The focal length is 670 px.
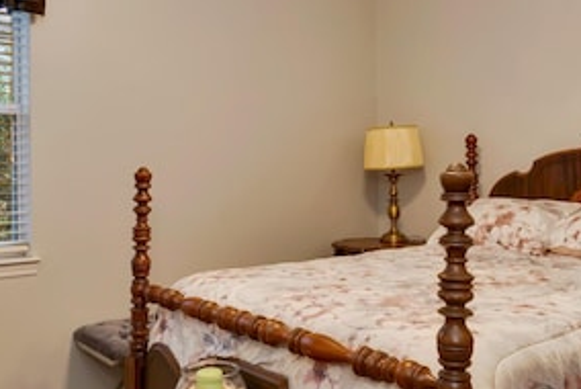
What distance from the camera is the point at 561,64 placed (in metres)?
3.56

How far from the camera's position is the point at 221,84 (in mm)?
3646

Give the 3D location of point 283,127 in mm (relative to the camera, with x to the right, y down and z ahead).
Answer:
(-46, -392, 3947)

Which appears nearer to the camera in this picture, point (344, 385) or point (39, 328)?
point (344, 385)

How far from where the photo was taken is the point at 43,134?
9.76 feet

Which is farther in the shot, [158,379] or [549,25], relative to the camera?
[549,25]

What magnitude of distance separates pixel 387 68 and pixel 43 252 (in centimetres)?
249

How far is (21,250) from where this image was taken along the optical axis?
2953 millimetres

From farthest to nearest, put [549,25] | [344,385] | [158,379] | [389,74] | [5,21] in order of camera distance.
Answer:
[389,74] > [549,25] > [5,21] > [158,379] > [344,385]

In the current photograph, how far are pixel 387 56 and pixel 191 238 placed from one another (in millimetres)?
1846

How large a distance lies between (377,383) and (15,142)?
2080 mm

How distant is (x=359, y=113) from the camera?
14.4 ft

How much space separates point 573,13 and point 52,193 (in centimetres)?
274

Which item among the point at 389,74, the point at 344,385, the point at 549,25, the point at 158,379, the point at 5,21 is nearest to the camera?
the point at 344,385

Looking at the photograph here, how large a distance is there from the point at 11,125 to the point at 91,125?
14.1 inches

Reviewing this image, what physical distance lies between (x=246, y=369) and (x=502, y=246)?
1.77 m

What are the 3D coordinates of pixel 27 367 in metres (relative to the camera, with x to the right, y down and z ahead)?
(-1.18, 0.78, 2.98)

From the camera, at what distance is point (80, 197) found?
3.11 m

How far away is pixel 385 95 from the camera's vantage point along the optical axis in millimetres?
4428

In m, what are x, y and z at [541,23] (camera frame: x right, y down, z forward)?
(1.33, -0.91, 3.63)

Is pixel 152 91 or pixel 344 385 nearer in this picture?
pixel 344 385

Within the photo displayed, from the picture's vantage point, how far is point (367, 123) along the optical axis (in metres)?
4.43

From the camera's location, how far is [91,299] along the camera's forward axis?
318cm
